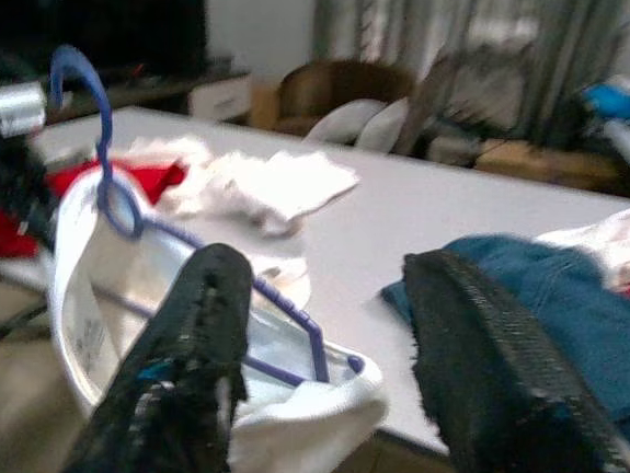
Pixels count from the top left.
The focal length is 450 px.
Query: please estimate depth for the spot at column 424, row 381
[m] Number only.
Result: 0.084
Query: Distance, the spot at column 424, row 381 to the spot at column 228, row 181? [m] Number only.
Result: 0.622
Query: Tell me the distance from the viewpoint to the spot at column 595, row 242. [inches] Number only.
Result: 22.2
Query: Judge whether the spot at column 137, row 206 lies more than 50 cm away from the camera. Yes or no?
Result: no
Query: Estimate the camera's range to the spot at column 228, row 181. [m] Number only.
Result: 0.675
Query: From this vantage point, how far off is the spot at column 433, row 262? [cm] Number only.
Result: 8.6
